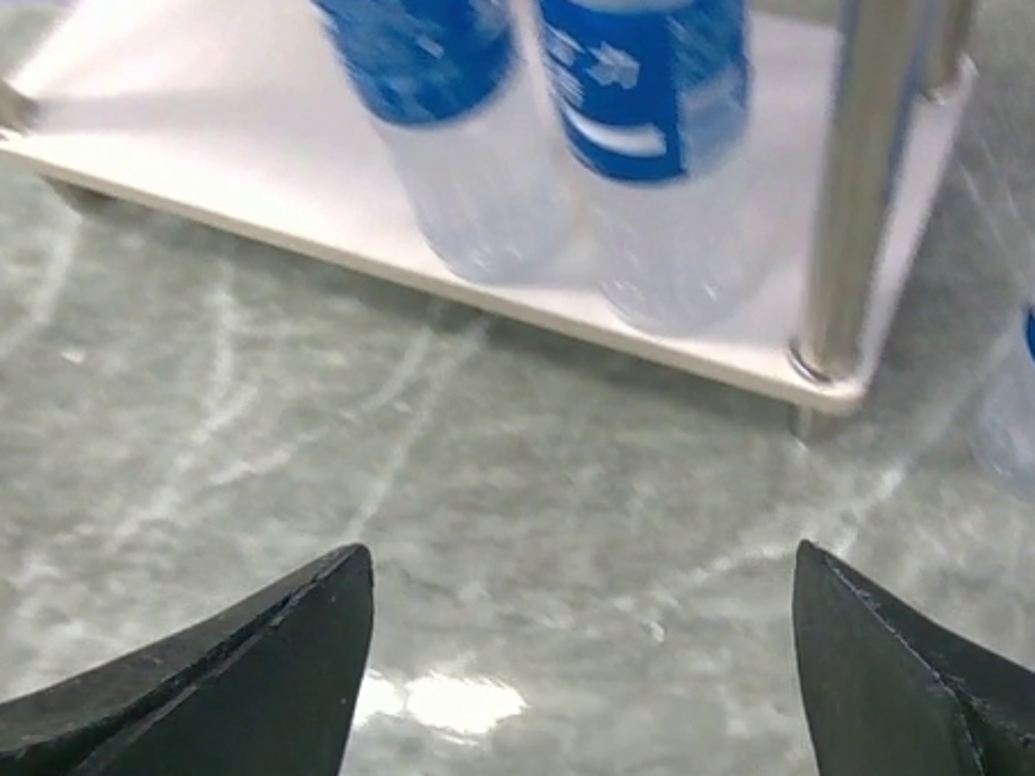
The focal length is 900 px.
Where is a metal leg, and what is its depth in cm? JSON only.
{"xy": [888, 3], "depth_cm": 20.6}
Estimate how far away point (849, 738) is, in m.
0.111
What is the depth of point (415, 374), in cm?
46.7
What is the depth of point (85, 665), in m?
0.424
